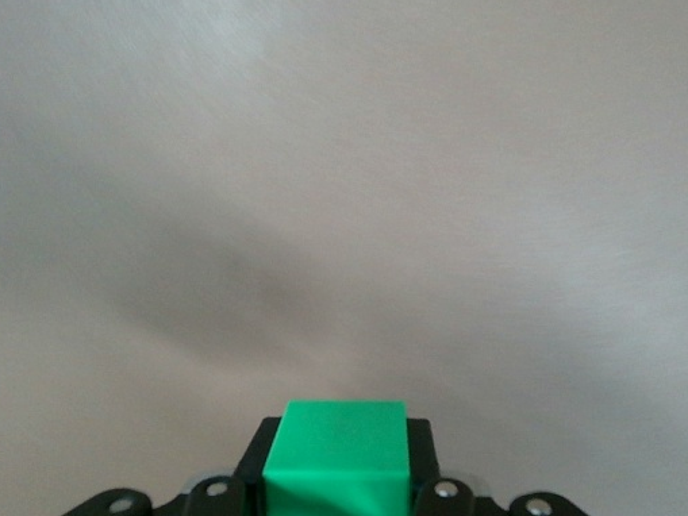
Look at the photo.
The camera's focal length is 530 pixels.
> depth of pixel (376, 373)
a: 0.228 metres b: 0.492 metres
a
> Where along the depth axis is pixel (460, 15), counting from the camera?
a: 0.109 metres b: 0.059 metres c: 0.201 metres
c
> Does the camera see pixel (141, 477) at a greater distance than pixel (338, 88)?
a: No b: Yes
b
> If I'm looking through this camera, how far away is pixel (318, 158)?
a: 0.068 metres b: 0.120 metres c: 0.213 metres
c
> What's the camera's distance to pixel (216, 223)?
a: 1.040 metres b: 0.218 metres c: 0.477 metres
b
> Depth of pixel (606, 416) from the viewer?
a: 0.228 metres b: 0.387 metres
a
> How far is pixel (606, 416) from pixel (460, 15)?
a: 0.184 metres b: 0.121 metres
a
